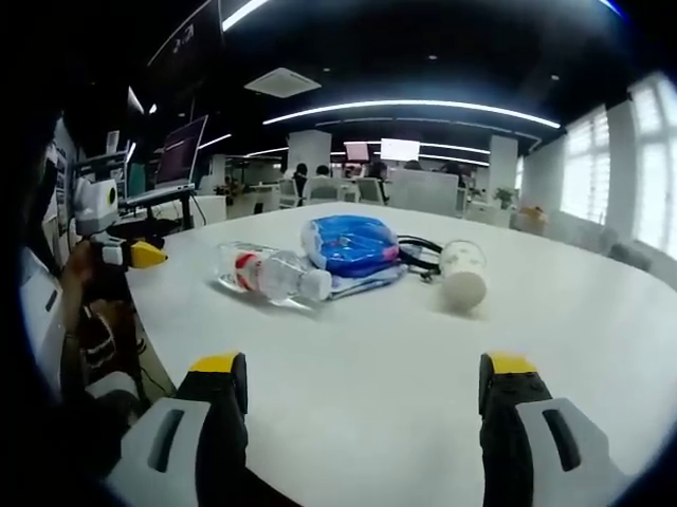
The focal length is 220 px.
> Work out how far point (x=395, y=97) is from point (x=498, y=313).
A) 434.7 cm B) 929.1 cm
A)
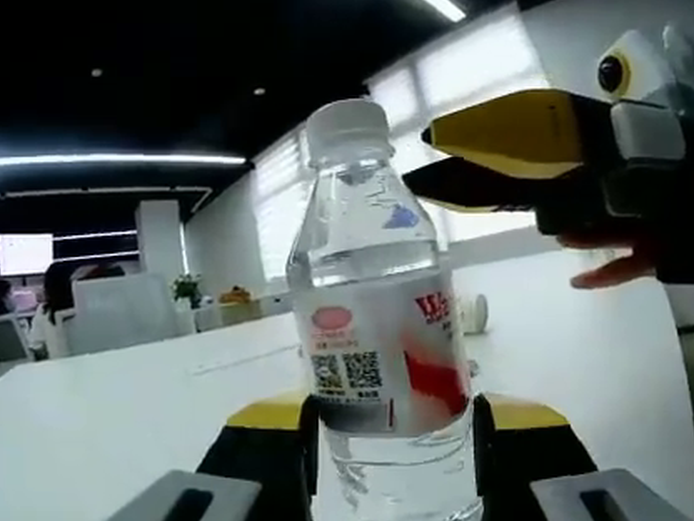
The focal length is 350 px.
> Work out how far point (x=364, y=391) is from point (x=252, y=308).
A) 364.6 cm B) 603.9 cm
A)
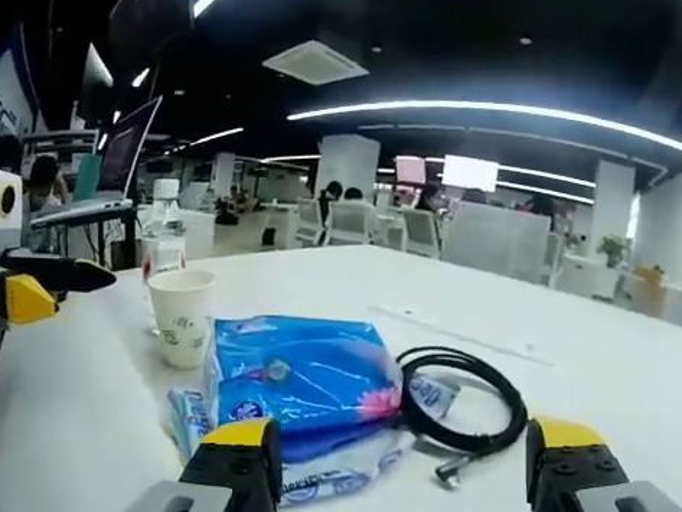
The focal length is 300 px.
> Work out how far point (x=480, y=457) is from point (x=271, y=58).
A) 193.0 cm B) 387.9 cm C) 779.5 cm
B)
